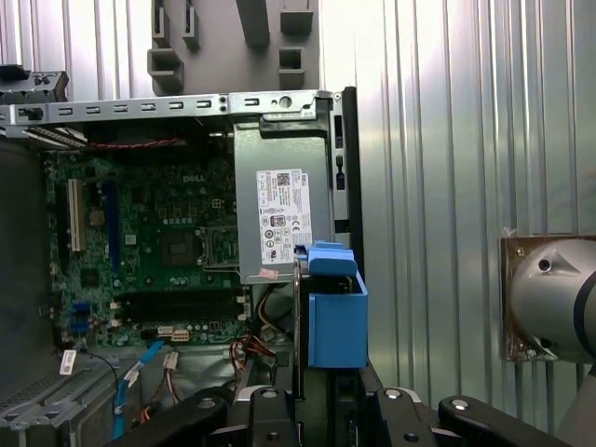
Operator: Tell me how far it is between the point at (293, 24) and the disk @ (335, 321).
Robot: 16 in.
Operator: please estimate depth for the point at (286, 205)
Robot: 12 in.
Operator: how far away is the disk @ (335, 321) from the camera in this shot
Robot: 5 in.
Operator: Work out which of the point at (331, 373) and the point at (411, 74) is closer to the camera.
Robot: The point at (331, 373).
